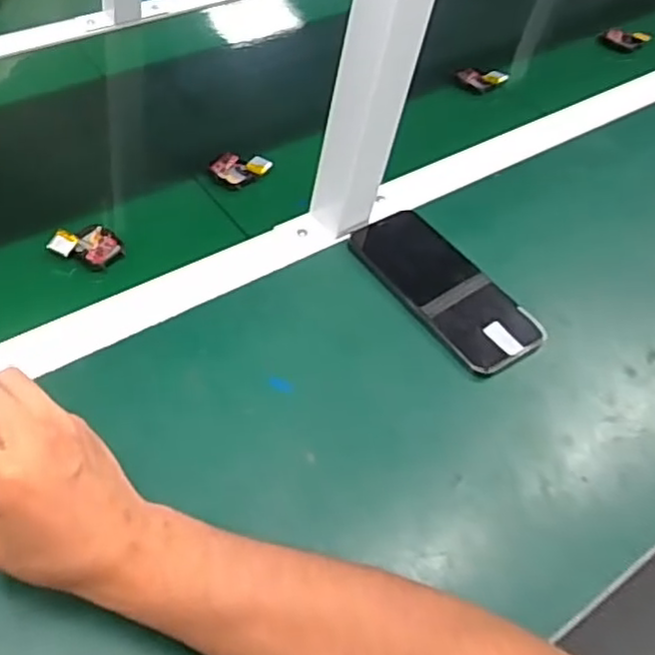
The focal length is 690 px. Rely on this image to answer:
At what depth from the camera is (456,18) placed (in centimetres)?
147.4

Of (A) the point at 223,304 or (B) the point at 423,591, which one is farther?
(A) the point at 223,304

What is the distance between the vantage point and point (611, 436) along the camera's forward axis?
0.550 metres

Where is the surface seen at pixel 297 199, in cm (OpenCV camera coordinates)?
(-3.1, -12.1, 63.0)

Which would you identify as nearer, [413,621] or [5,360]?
[413,621]

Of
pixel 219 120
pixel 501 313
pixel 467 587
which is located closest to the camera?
pixel 467 587

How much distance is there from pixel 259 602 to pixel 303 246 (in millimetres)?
306

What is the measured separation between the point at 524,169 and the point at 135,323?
411 millimetres

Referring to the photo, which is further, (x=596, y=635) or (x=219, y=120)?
(x=596, y=635)

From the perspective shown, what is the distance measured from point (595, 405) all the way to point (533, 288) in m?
0.108

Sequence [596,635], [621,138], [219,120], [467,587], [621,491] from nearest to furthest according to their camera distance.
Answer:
1. [467,587]
2. [621,491]
3. [621,138]
4. [219,120]
5. [596,635]

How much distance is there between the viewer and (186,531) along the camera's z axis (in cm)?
38.4

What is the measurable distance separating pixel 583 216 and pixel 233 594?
461 millimetres

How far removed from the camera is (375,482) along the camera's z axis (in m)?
0.493

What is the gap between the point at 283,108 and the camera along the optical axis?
2.896 feet

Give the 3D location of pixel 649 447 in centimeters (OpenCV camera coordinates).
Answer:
(20.7, 7.0, 54.5)

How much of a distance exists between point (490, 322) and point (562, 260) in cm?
11.4

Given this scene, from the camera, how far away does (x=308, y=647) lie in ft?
1.218

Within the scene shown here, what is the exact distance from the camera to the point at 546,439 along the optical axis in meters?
0.540

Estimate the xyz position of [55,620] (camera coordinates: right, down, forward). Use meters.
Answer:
(-0.155, 0.159, 0.400)

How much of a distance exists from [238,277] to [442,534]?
0.230 m

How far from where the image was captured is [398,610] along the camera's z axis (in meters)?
0.384

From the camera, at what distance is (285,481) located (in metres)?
0.488
